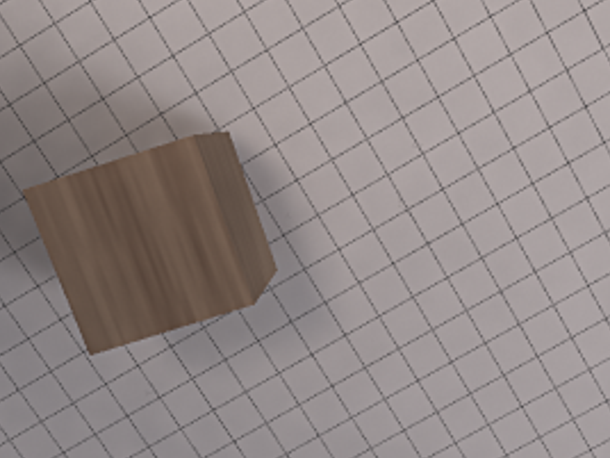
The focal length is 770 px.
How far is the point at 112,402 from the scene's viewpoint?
0.231m

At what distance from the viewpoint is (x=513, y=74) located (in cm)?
20.6

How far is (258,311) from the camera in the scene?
223 millimetres

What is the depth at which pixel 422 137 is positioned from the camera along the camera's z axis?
0.211 m

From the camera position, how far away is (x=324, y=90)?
0.695 feet

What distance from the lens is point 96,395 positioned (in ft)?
0.758

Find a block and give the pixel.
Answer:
(153,240)

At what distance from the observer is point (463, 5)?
0.672ft

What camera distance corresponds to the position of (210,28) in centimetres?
21.3
